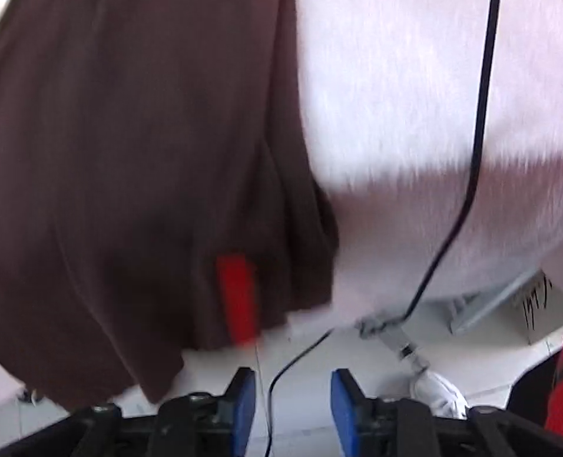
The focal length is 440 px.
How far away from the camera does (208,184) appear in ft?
0.517

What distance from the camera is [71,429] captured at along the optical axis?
0.079 metres

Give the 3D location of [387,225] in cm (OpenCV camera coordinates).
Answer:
(4.5, -0.2, 18.4)

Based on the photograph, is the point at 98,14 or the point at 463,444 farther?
the point at 98,14

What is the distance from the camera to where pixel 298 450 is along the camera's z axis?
0.751 m

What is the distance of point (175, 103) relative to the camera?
170 mm

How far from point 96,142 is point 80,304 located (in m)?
0.069

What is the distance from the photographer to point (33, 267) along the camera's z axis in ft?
0.542

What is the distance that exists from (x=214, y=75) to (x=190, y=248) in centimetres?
7.4

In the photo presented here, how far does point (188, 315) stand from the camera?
17.6 cm

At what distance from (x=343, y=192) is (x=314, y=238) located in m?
0.021

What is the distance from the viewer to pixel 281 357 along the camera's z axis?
32.99 inches

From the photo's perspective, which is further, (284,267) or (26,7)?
(26,7)

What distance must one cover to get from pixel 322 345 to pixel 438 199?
2.319 ft

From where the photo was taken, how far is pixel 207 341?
0.595 feet

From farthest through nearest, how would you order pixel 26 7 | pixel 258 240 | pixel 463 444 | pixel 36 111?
pixel 26 7 → pixel 36 111 → pixel 258 240 → pixel 463 444

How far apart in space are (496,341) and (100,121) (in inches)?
32.23

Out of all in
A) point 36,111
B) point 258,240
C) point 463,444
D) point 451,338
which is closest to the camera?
point 463,444

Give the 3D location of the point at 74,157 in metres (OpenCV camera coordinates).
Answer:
(-0.088, -0.032, 0.170)

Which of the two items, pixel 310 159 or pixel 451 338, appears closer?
pixel 310 159

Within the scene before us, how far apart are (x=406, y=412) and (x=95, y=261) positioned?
12.7 cm

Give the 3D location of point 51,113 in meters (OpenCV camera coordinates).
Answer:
(-0.111, -0.058, 0.186)

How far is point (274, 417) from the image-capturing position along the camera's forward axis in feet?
2.576
